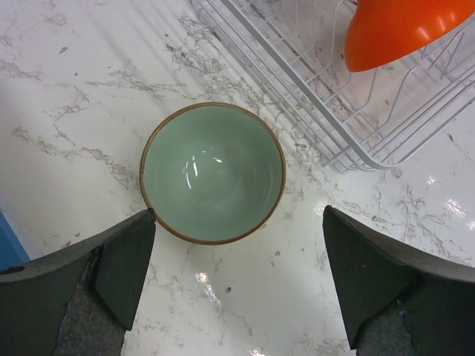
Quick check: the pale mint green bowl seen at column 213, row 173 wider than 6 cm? Yes.
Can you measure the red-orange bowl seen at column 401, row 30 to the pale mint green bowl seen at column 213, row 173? Close to 20.2 cm.
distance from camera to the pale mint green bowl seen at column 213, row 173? Roughly 28.7 cm from the viewpoint.
